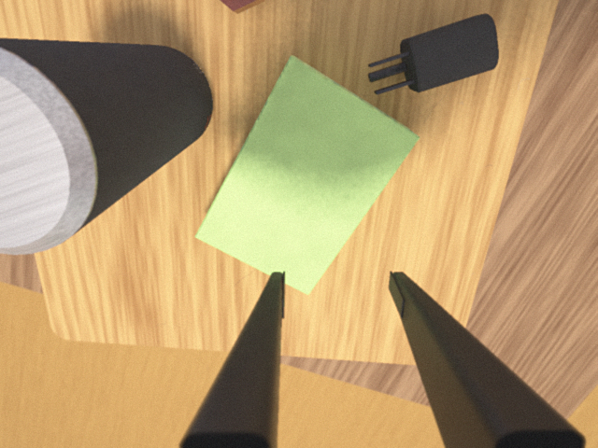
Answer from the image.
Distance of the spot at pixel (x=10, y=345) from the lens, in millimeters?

1183 mm

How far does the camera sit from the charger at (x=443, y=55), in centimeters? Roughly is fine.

18 cm

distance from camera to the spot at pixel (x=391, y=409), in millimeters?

1239 mm

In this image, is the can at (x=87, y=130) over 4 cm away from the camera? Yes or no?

yes

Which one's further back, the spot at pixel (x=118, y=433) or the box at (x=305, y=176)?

the spot at pixel (x=118, y=433)

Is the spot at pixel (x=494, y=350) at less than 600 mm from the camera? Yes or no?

yes

